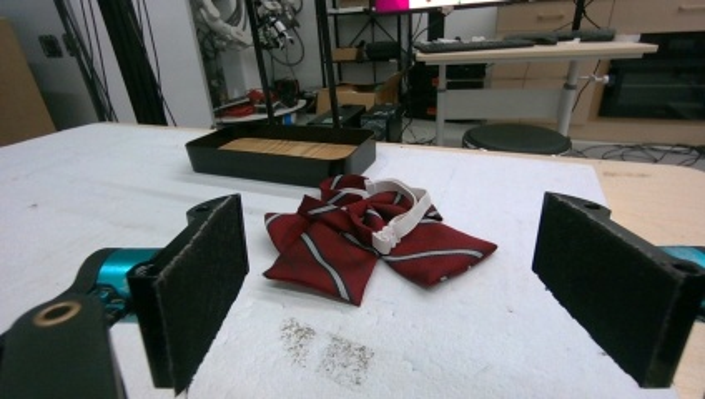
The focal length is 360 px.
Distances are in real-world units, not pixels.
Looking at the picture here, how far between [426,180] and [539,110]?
5.519 feet

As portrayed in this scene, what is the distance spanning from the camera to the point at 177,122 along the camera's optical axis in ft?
7.433

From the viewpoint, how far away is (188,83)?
2.294 m

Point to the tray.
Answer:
(278, 155)

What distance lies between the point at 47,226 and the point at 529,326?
0.376 metres

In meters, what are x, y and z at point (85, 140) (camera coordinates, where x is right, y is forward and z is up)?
(-0.416, 0.559, 0.091)

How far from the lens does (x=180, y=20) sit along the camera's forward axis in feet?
7.116

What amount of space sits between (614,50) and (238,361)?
4.956ft

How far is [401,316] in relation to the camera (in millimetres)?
192

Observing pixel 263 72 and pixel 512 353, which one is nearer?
pixel 512 353

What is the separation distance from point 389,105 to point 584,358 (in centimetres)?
188.9

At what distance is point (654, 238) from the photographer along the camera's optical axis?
0.884 ft

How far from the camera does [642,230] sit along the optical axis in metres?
0.281

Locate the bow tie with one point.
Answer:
(366, 238)

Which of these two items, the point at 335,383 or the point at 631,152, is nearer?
the point at 335,383

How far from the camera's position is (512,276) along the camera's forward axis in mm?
215

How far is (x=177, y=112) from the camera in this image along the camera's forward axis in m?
2.252

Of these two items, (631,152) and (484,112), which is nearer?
(484,112)

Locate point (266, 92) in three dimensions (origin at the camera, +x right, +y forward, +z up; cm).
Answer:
(-10.3, 43.6, 12.9)
